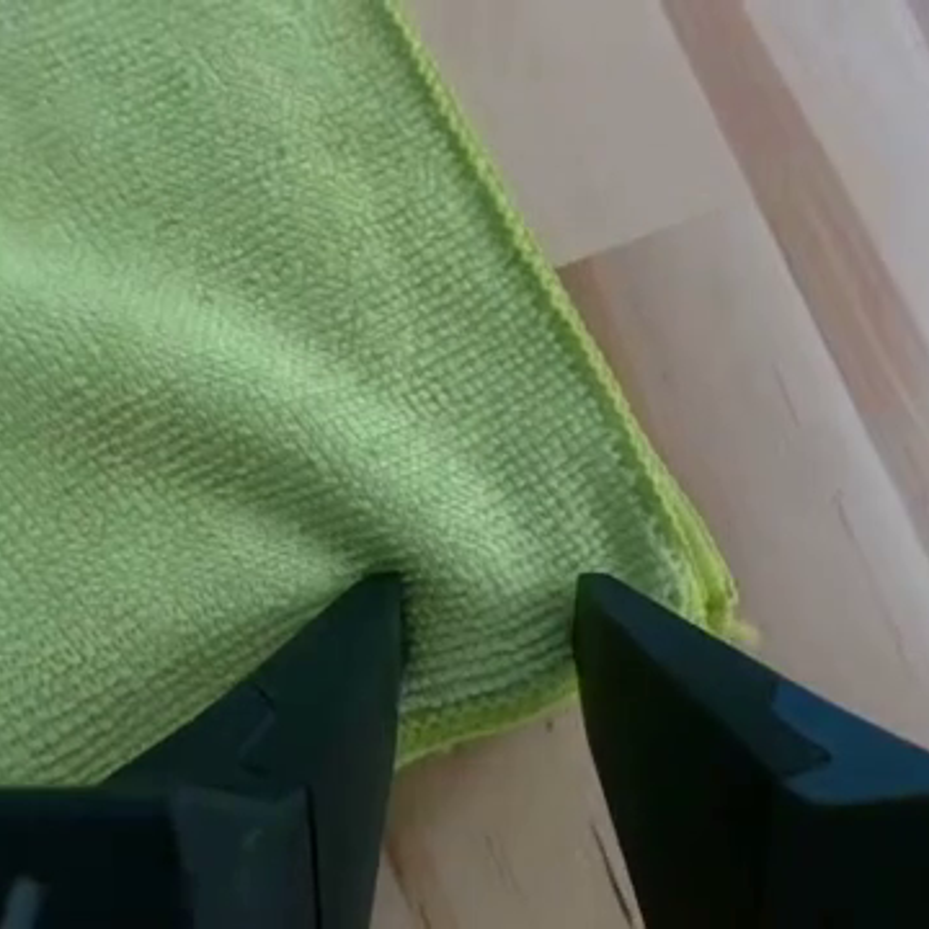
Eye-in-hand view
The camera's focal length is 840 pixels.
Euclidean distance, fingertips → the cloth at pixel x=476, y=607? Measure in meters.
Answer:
0.005 m
